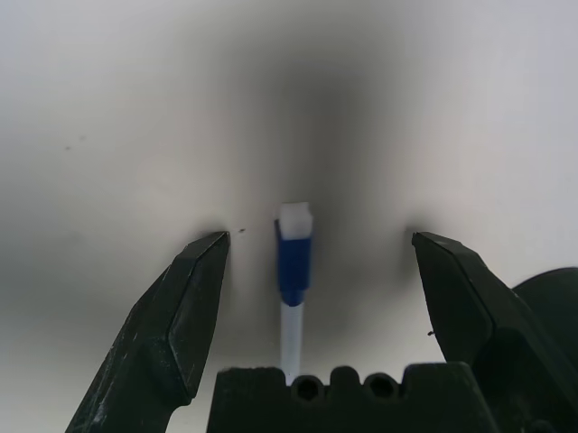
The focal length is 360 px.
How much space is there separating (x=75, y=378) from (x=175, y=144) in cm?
12.9

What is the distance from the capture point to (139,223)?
12.3 cm

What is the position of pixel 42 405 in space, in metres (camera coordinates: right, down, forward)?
(-0.117, 0.092, 0.172)

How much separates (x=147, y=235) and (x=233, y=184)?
0.121ft

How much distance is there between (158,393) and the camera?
7.7 centimetres

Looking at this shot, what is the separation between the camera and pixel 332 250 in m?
0.14

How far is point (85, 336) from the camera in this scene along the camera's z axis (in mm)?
150

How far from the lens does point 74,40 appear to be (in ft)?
0.29

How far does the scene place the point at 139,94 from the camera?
3.90 inches

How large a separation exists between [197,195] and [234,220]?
0.02 m

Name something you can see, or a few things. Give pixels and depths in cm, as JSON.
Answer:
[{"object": "blue-and-white pen", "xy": [293, 261], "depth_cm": 13.4}]

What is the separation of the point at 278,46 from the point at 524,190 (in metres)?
0.11

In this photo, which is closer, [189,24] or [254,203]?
[189,24]

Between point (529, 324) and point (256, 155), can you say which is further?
point (256, 155)

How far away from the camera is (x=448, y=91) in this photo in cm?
11.1

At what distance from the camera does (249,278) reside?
144 mm

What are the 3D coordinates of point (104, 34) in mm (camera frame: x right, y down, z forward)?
(-46, -47, 90)

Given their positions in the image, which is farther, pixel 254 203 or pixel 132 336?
pixel 254 203
